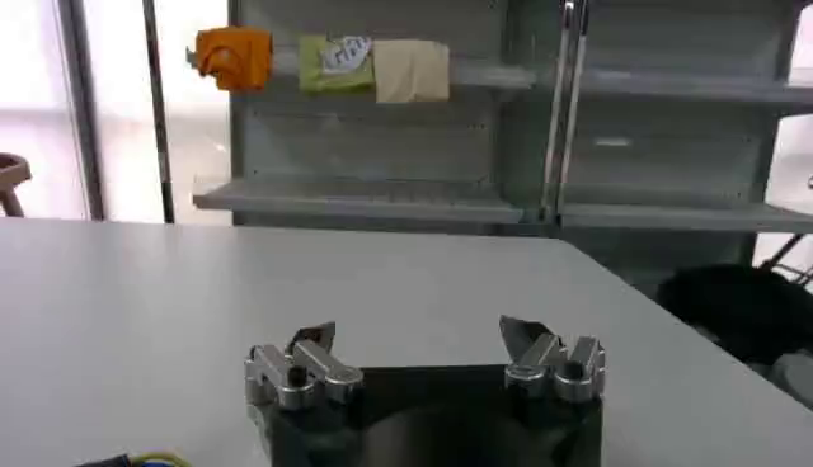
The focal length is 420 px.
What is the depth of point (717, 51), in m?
1.440
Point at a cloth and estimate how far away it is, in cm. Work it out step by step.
Pixel: (410, 62)
Edge pixels: (375, 71), (449, 71)
Size in the image = 449 − 375 = 74 px
Actual size ≈ 18.7 cm
Depth = focal length × actual size ÷ size in the image = 420 × 18.7 ÷ 74 = 106.1 cm
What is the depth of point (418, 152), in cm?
148.3
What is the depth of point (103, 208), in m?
1.761
